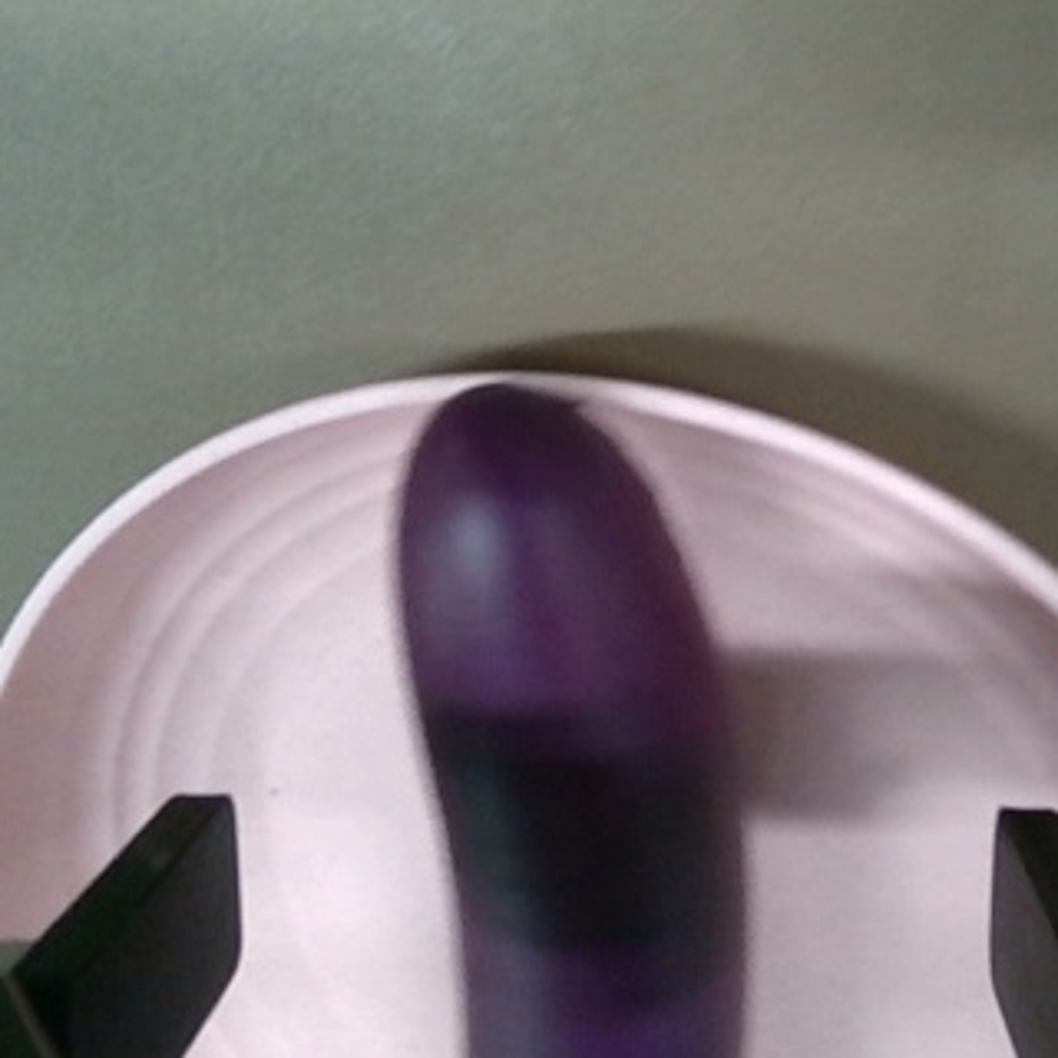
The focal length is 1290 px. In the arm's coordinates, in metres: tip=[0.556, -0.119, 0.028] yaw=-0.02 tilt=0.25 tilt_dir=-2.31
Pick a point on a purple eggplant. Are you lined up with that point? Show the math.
Purple eggplant: at (557, 781)
Spot straight below the gripper: (617, 882)
Gap right in the picture ≈ -0.001 m
Gap up in the picture ≈ 0.028 m
Picture right, in the arm's axes = (cos(yaw), sin(yaw)) = (cos(-0.02), sin(-0.02)) = (1.000, -0.020)
Picture up, in the arm's axes = (-sin(yaw), cos(yaw)) = (0.020, 1.000)
Move = gap right · picture right + gap up · picture up = -0.001 · (1.000, -0.020) + 0.028 · (0.020, 1.000) = (0.000, 0.028) m
New position = tip + move = (0.556, -0.119) + (0.000, 0.028) = (0.556, -0.091) m
Length of the move = √(0.000² + 0.028²) = 0.028 m
Lined up (within 0.02 m)? 0.028 ≥ 0.02, so no
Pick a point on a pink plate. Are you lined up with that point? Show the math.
Pink plate: at (953, 649)
Spot straight below the gripper: (617, 882)
Gap right in the picture ≈ 0.041 m
Gap up in the picture ≈ 0.026 m
Picture right, in the arm's axes = (cos(yaw), sin(yaw)) = (cos(-0.02), sin(-0.02)) = (1.000, -0.020)
Picture up, in the arm's axes = (-sin(yaw), cos(yaw)) = (0.020, 1.000)
Move = gap right · picture right + gap up · picture up = 0.041 · (1.000, -0.020) + 0.026 · (0.020, 1.000) = (0.042, 0.025) m
New position = tip + move = (0.556, -0.119) + (0.042, 0.025) = (0.598, -0.094) m
Length of the move = √(0.042² + 0.025²) = 0.049 m
Lined up (within 0.02 m)? 0.049 ≥ 0.02, so no
